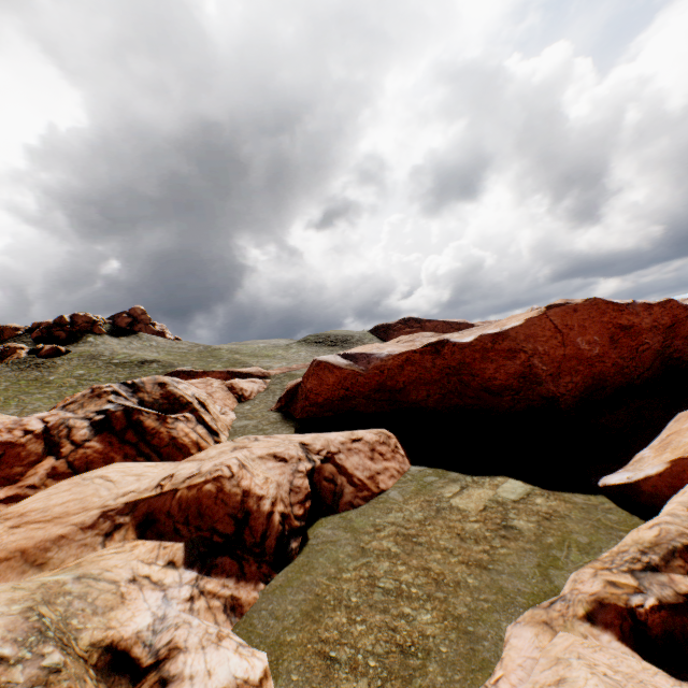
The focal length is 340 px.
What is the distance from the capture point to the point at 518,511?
53.8 feet

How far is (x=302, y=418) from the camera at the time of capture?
3152 cm

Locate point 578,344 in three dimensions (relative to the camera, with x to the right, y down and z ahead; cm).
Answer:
(1833, 4, 2684)

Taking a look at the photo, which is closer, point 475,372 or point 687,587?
point 687,587

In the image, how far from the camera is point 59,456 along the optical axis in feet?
61.2

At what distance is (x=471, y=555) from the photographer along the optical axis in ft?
45.3

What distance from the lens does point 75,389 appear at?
43438mm

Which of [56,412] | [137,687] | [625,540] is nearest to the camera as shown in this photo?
[137,687]

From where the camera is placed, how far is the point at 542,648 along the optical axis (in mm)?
8938

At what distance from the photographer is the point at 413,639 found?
34.2 feet

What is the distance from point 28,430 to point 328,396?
20.1 m

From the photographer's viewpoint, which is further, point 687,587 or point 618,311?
point 618,311

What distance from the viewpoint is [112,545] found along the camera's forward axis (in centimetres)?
1262

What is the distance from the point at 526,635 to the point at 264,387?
3625 centimetres

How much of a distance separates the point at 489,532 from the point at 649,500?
768 centimetres

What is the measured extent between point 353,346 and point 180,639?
60.6 metres

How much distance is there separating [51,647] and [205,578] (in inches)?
214

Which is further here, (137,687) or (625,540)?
(625,540)

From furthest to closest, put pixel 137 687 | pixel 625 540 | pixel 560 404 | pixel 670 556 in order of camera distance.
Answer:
1. pixel 560 404
2. pixel 625 540
3. pixel 670 556
4. pixel 137 687

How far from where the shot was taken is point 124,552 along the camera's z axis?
38.7ft

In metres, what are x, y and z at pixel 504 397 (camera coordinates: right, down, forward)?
(13.04, 4.32, 27.92)

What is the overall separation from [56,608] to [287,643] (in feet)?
20.1

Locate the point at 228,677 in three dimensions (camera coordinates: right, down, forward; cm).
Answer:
(-297, 857, 883)
